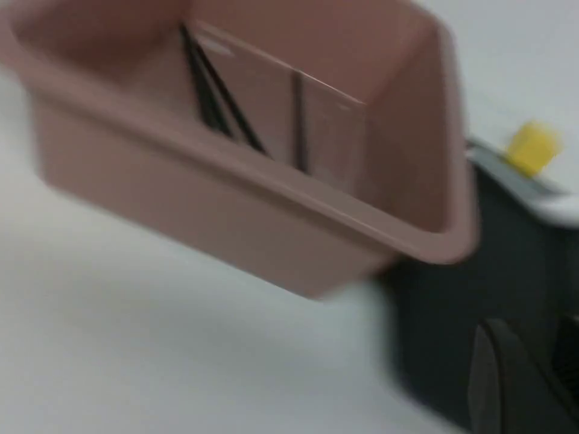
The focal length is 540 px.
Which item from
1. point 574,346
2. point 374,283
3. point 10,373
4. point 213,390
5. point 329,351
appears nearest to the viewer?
point 574,346

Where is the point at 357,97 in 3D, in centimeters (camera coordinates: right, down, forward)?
(5.8, -10.2, 46.3)

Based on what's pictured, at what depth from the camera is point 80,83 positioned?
0.19 metres

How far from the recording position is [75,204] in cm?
26.4

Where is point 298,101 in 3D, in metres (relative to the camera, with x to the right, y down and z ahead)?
(0.007, -0.090, 0.427)

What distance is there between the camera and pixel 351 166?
39.2 centimetres

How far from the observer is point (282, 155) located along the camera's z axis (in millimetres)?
369

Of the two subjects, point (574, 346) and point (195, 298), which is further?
point (195, 298)

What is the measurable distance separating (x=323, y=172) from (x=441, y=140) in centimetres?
10.4

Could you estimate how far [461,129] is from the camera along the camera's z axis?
0.31 metres

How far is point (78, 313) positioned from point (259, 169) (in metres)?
0.10

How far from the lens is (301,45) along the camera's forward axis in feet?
1.47

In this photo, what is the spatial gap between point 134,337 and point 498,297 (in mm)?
263

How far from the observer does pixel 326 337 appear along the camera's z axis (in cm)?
28.4

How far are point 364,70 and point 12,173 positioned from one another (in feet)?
0.94

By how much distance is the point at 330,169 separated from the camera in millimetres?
385

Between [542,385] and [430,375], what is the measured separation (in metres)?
0.22

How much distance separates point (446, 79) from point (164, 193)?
7.80 inches

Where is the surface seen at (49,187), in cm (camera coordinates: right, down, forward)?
(-11.1, -1.4, 26.3)

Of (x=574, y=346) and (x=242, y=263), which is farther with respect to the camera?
(x=242, y=263)

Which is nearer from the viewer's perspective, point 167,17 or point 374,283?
point 374,283

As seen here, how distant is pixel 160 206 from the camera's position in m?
0.26

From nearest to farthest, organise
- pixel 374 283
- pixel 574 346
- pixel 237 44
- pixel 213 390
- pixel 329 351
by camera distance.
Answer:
pixel 574 346, pixel 213 390, pixel 329 351, pixel 374 283, pixel 237 44
